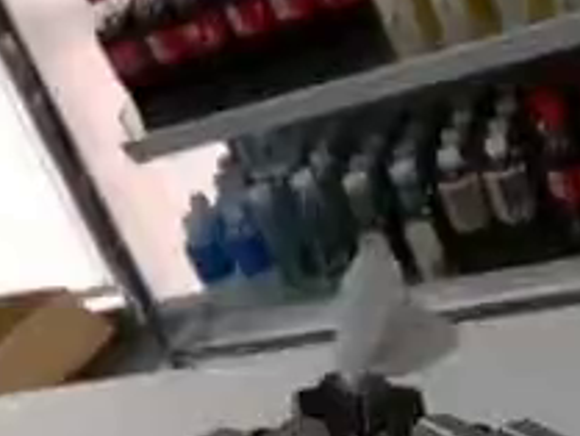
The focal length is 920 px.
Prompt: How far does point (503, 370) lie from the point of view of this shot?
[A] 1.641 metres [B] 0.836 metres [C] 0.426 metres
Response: C

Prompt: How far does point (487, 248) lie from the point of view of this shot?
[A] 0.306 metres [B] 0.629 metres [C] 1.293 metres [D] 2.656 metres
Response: C

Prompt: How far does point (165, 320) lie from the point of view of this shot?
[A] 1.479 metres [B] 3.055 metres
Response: A

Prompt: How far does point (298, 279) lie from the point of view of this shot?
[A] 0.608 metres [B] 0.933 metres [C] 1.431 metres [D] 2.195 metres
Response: C

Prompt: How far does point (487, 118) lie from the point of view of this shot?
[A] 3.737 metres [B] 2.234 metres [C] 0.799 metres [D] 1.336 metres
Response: D

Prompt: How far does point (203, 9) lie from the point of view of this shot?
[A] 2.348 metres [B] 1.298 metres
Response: B

